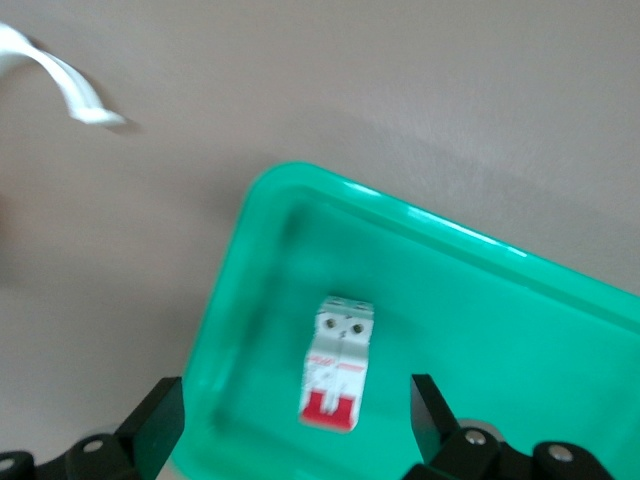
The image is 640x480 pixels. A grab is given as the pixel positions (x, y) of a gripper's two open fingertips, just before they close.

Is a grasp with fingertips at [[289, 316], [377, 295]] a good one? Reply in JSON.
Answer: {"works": false, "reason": "slips"}

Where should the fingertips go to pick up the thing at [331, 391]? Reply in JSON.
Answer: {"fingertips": [[296, 349], [383, 365]]}

